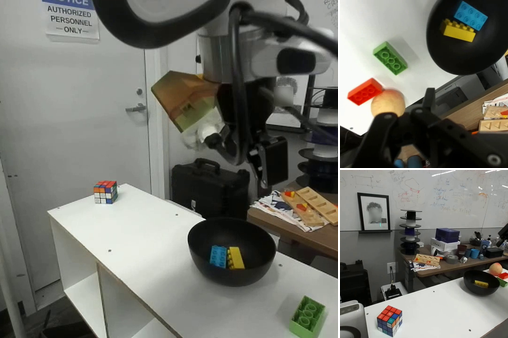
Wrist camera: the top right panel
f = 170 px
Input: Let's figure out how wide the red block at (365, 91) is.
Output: approximately 3.7 centimeters
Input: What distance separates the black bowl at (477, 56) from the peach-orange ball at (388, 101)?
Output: approximately 21.2 centimeters
